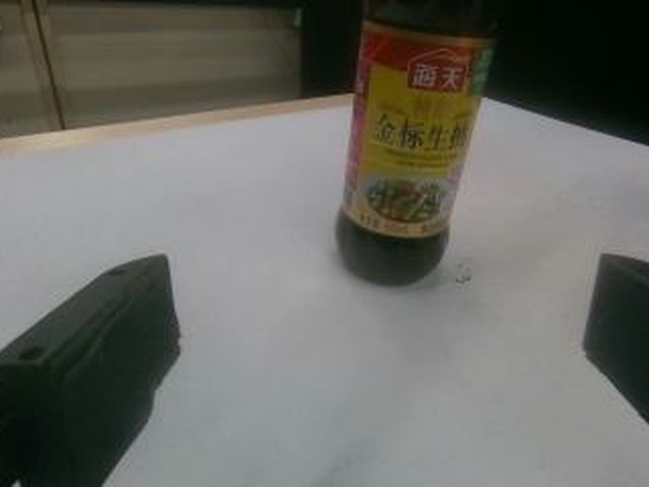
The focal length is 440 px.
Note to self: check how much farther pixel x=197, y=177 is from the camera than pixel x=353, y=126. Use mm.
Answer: 135 mm
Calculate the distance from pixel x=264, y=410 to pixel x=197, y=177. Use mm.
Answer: 224 mm
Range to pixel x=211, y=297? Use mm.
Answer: 232 mm
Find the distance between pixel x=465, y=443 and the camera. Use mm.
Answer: 171 mm
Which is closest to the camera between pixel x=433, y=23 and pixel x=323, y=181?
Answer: pixel x=433, y=23
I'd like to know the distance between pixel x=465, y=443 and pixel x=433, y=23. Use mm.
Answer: 167 mm
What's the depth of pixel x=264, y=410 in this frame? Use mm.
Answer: 177 mm
